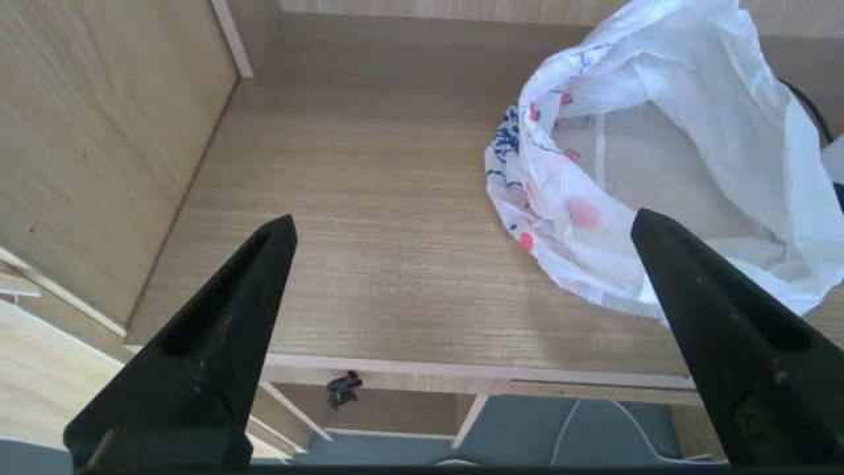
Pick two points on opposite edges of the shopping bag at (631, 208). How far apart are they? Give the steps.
True size ≈ 23.9 cm
Opposite edges: (539, 264), (802, 106)
Size in the image = √((802 - 539)² + (264 - 106)²) = 307 px
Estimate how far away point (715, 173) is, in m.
0.404
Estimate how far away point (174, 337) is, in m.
0.081
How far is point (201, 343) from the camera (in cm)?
8.3
